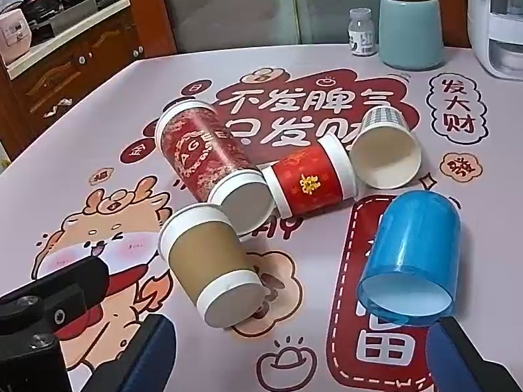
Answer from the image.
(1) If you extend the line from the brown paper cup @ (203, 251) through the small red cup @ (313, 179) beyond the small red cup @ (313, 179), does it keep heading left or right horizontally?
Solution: right
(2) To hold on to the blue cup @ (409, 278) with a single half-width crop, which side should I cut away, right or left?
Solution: left
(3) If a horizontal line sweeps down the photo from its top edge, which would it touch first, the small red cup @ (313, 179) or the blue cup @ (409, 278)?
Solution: the small red cup
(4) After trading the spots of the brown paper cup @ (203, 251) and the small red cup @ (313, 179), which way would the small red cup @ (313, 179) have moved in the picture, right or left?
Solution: left
